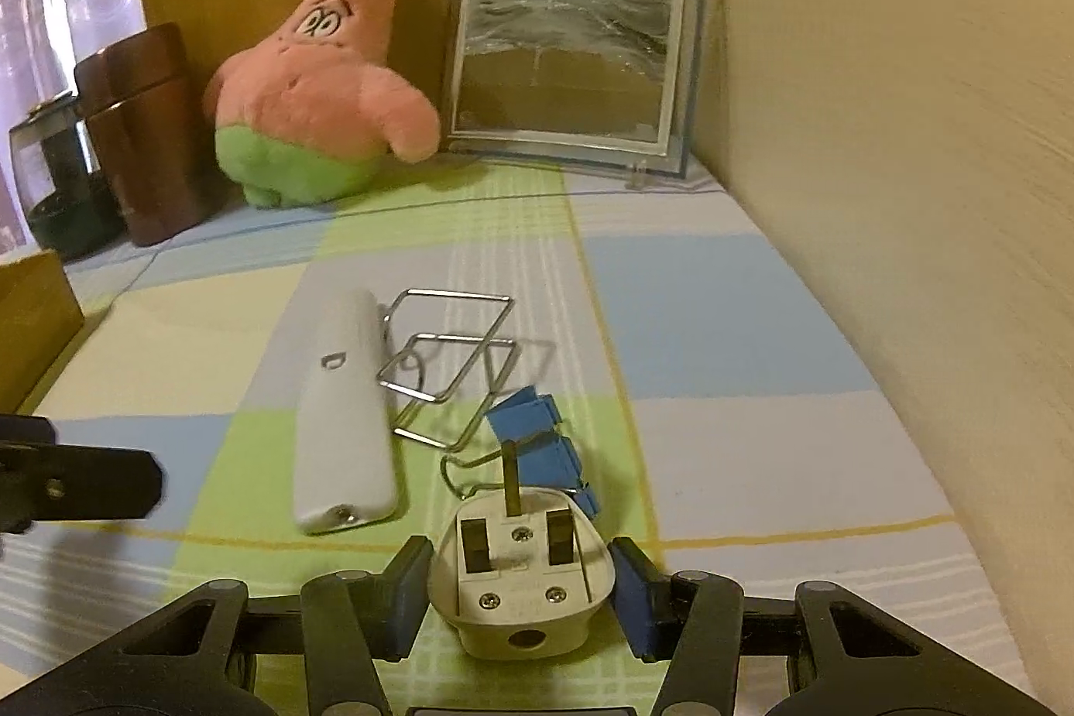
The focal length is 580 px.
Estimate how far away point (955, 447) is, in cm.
17.4
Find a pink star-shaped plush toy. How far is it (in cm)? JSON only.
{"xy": [313, 108], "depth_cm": 35.6}
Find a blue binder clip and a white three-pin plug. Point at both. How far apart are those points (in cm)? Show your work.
Blue binder clip: at (546, 437), depth: about 16.2 cm
White three-pin plug: at (523, 584), depth: about 12.6 cm
Gap in the image plane: about 3.2 cm
Depth gap = 16.2 - 12.6 = 3.6 cm
Straight-line distance = sqrt(gap in the image plane^2 + depth gap^2) = sqrt(3.2^2 + 3.6^2) = 4.8 cm
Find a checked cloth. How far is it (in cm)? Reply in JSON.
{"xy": [715, 308], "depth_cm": 27.2}
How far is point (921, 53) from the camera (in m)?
0.151
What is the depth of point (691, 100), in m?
0.349
